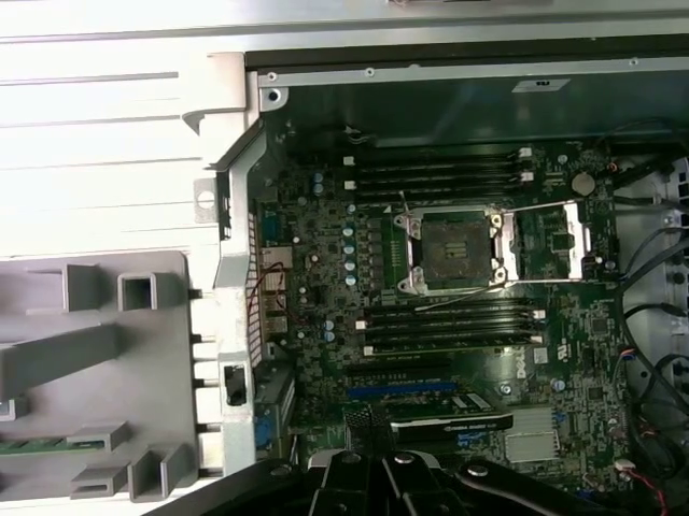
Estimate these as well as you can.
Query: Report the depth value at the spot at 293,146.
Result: ~340 mm
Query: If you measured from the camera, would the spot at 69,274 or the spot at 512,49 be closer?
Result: The spot at 512,49
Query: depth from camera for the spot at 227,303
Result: ~211 mm
